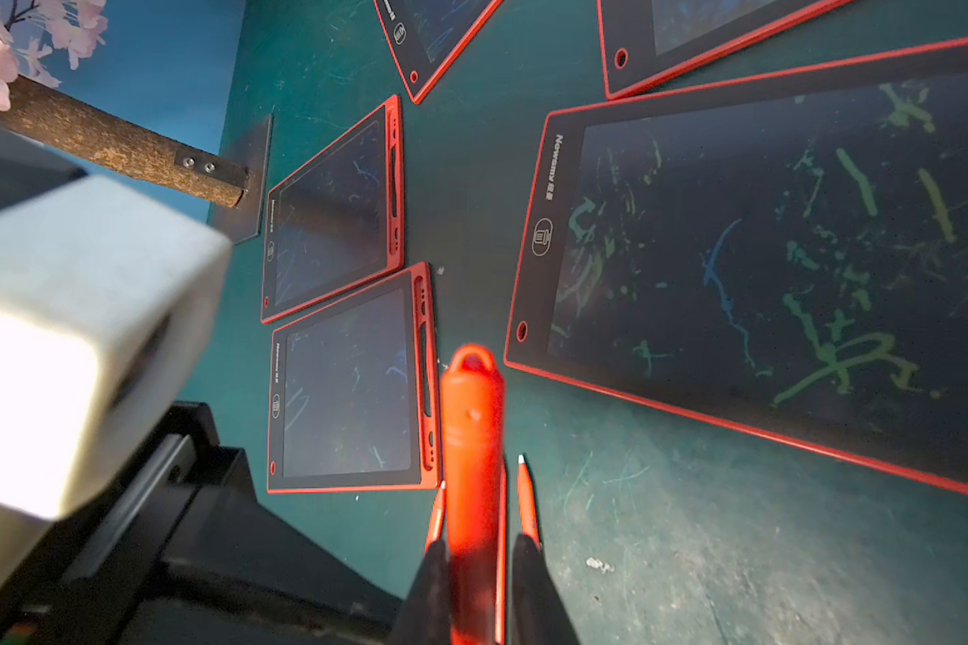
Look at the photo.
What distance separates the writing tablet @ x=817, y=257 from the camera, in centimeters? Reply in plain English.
Along the camera's viewing axis, the writing tablet @ x=817, y=257 is 18.2 centimeters out.

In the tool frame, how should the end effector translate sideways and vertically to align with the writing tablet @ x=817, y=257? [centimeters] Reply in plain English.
The in-plane displacement from the gripper axis to the writing tablet @ x=817, y=257 amounts to 13.6 centimeters right and 2.4 centimeters up.

